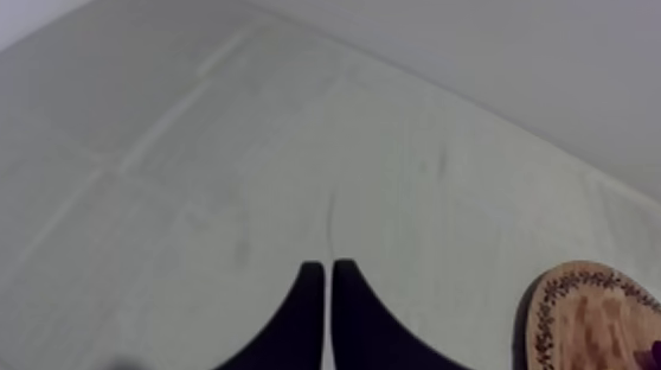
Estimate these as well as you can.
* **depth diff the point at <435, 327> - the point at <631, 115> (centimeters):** -26.0
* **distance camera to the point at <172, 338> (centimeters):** 27.8
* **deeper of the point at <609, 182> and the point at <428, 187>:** point at <609, 182>
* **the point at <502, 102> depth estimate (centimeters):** 66.1
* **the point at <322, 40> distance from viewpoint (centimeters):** 65.8
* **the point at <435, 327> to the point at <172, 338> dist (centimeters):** 19.7
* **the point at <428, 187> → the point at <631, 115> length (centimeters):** 41.0
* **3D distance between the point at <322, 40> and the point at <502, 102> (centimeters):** 28.9
